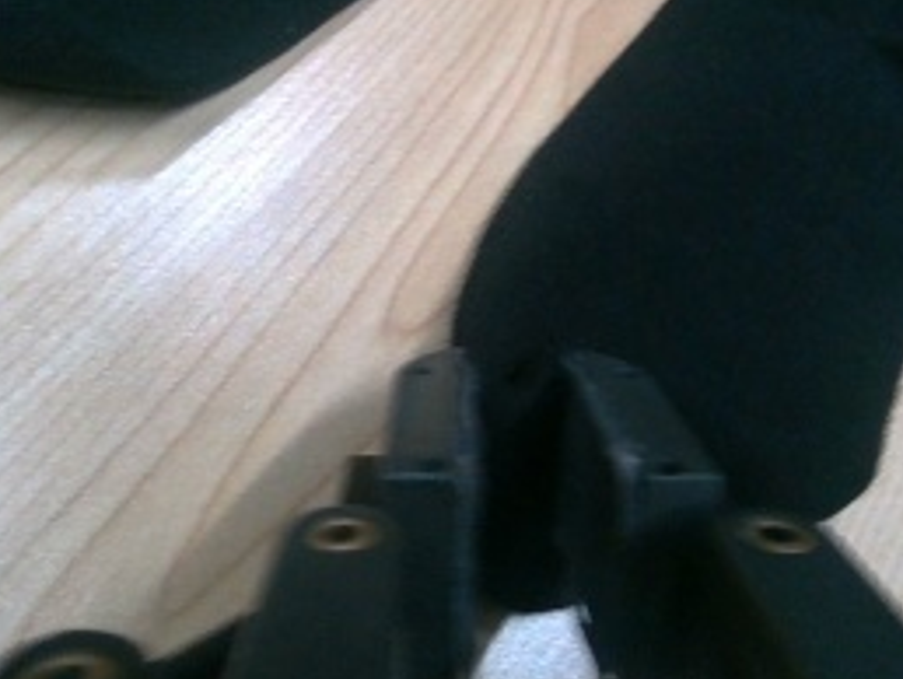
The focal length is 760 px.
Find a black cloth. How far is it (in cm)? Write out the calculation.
Location: (757, 190)
Opposite edges: (534, 158), (893, 377)
Span in the image = √((893 - 534)² + (377 - 158)²) = 421 px
True span ≈ 7.5 cm
Distance = focal length · true span / span in the image = 760 · 7.5 / 421 = 13.5 cm
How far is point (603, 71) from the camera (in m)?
0.15
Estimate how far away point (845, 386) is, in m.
0.13
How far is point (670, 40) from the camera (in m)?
0.15
